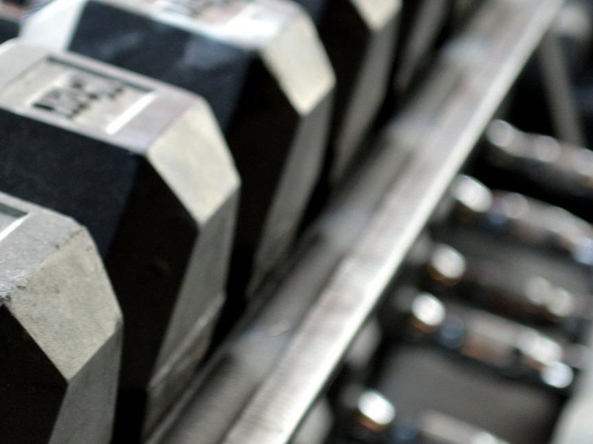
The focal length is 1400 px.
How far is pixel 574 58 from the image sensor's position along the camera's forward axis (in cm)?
136

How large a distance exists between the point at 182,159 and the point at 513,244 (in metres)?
0.70

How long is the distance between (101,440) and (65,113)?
12 centimetres

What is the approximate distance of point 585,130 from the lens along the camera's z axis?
150 centimetres

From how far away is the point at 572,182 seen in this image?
1.15m

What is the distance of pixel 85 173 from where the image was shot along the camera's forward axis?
48 cm

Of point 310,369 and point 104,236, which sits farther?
point 310,369

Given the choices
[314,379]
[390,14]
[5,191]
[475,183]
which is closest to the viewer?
[5,191]

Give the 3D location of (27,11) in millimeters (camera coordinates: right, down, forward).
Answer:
(-130, -102, 667)

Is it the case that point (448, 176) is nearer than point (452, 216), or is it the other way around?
point (448, 176)

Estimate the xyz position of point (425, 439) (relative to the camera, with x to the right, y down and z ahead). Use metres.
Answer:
(0.08, 0.14, 0.90)

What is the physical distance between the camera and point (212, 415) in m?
0.56

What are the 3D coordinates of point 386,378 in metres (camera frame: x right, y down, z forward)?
(0.07, 0.12, 1.12)

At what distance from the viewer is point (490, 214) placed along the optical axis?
3.55 feet

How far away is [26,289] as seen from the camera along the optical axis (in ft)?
1.26

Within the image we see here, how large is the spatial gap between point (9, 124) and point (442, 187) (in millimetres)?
342

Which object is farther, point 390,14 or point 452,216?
point 452,216

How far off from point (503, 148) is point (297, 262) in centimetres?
51

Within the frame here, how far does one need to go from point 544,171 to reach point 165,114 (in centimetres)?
69

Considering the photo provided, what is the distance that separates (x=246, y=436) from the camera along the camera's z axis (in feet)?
1.76

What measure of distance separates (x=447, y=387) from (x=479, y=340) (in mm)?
169

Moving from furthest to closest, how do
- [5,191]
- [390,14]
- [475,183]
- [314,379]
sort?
[475,183] → [390,14] → [314,379] → [5,191]

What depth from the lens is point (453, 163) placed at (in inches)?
31.4
